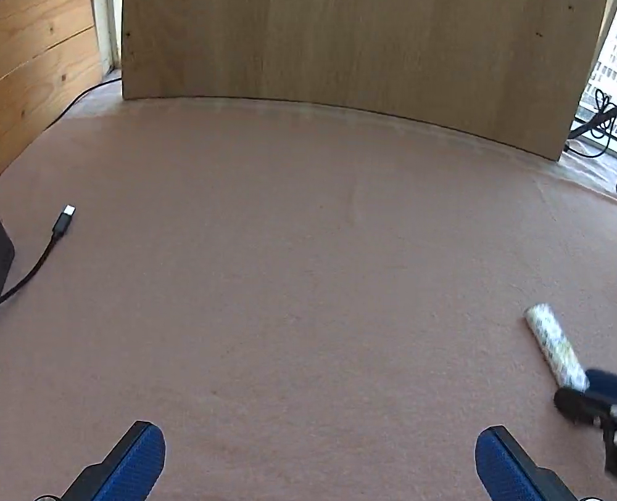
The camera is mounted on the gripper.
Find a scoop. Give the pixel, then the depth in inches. no scoop in this image
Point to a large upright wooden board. <362, 5>
